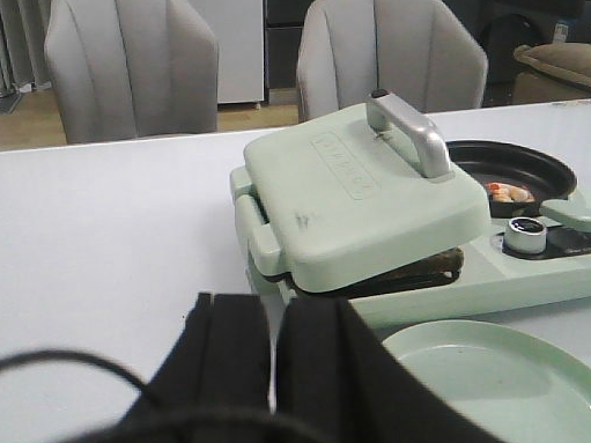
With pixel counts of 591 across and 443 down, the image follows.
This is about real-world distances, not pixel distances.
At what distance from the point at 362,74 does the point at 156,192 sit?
33.73 inches

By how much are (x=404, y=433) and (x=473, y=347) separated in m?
0.429

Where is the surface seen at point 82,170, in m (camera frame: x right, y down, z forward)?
(-0.303, -0.072, 0.801)

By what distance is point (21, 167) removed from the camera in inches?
31.91

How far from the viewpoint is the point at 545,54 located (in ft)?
5.886

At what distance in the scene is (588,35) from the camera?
192.4 centimetres

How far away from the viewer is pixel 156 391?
8.3 cm

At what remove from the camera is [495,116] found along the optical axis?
3.359ft

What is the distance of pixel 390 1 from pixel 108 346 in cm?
122.7

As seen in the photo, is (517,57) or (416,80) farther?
(517,57)

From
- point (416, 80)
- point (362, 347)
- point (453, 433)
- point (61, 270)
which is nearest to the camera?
point (453, 433)

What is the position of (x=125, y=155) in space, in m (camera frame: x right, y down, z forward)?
(-0.258, -0.100, 0.853)

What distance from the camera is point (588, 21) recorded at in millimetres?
1905

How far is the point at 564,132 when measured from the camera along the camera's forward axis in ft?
3.106

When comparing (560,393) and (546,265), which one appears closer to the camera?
(560,393)

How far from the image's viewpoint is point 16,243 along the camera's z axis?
0.629 m

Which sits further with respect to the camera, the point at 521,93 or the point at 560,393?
the point at 521,93

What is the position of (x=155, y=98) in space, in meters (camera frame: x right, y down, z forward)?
(-0.431, -0.378, 1.727)

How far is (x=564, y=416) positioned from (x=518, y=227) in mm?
159

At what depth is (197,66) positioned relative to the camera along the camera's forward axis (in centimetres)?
167.3

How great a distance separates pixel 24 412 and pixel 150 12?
1456 millimetres

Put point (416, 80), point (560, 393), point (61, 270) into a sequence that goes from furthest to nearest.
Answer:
1. point (416, 80)
2. point (61, 270)
3. point (560, 393)

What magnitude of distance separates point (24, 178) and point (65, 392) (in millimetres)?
436
